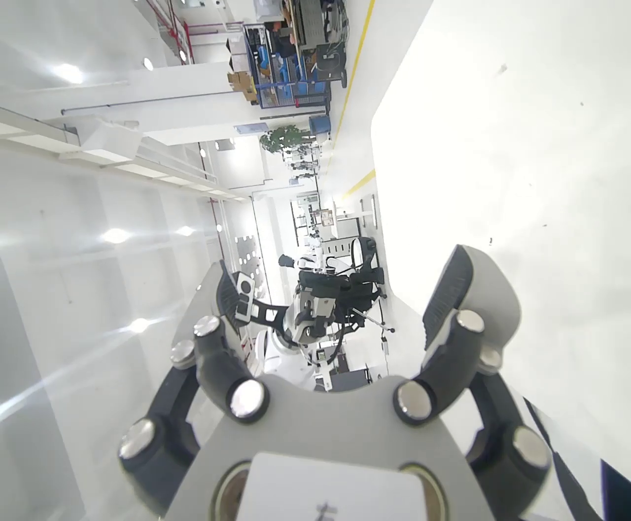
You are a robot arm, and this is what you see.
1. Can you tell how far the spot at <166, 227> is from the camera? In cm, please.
568.9 cm
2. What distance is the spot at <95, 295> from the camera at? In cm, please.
393.4 cm
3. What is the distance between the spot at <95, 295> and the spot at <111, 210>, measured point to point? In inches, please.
70.8 in
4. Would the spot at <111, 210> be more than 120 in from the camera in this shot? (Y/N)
Y
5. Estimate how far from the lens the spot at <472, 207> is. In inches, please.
13.0 in
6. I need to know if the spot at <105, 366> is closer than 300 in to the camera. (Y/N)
Y
